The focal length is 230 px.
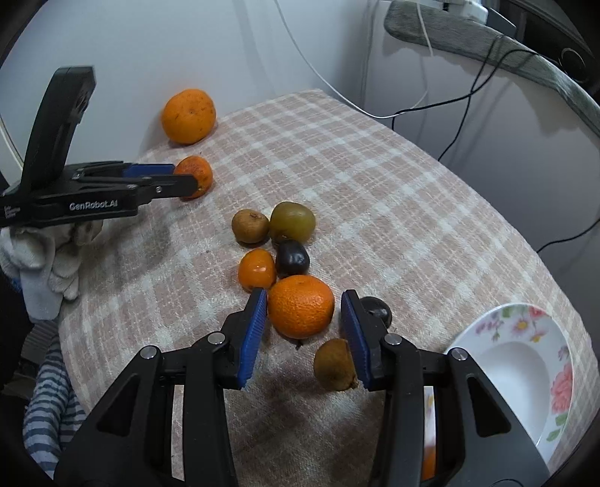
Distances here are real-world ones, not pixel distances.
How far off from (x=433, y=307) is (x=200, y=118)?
305 mm

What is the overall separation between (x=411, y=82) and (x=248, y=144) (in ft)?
1.054

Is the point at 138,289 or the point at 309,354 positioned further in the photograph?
the point at 138,289

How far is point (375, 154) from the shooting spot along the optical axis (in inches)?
8.94

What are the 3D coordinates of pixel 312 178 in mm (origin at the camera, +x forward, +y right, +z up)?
(206, 10, 53)

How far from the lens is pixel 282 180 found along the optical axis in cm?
20.6

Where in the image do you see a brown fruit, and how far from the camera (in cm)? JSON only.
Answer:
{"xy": [334, 364], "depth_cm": 10.1}

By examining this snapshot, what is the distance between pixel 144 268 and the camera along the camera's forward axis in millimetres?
154

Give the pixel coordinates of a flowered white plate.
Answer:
[521, 370]

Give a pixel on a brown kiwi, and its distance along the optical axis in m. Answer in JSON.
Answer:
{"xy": [250, 225], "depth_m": 0.158}

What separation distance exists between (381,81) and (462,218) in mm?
351

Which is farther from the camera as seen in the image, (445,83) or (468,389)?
(445,83)

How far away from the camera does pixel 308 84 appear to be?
13.47 inches

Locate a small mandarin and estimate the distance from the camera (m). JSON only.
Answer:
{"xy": [257, 270], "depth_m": 0.138}

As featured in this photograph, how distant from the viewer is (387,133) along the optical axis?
0.827 feet

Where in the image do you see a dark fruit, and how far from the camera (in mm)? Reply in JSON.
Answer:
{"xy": [291, 258], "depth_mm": 140}

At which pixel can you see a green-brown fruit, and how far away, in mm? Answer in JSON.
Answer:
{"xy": [293, 221], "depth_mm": 151}

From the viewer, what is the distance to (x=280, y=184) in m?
0.203

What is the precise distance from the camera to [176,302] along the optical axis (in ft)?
0.460

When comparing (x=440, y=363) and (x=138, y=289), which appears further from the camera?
(x=138, y=289)

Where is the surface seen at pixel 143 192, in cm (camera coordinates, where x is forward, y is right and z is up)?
(12.7, -10.6, 3.0)

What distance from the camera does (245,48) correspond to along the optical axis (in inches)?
9.36

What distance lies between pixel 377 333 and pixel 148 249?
18.2cm
